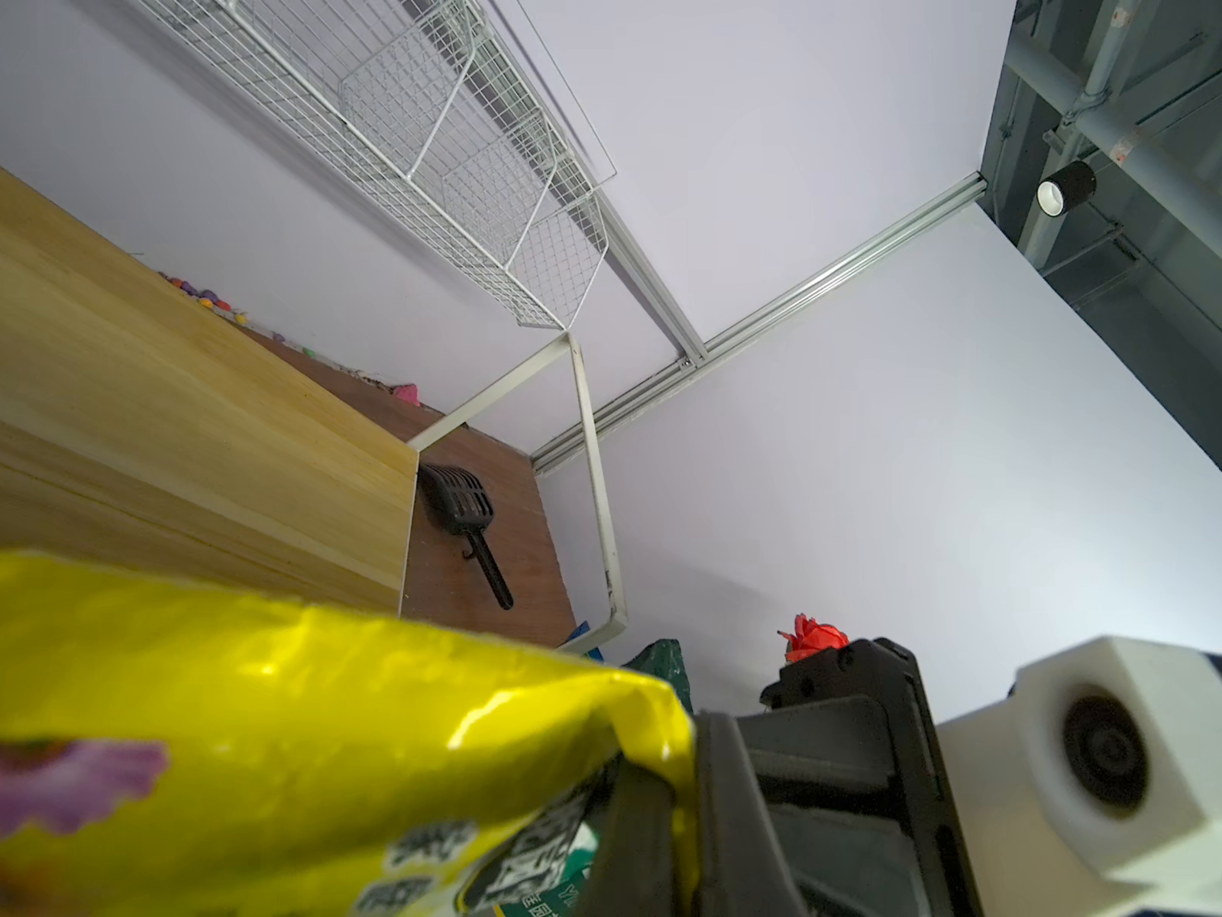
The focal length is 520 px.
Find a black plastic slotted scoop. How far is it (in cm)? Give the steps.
Location: (457, 501)
Edges: (440, 465), (511, 608)
Size in pixels = sqrt((511 - 440)^2 + (608 - 465)^2) = 160 px
True size: about 20.5 cm
Depth = focal length * true size / size in pixels = 520 * 20.5 / 160 = 66.6 cm
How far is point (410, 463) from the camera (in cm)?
38.0
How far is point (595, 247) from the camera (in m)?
0.721
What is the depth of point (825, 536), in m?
0.843
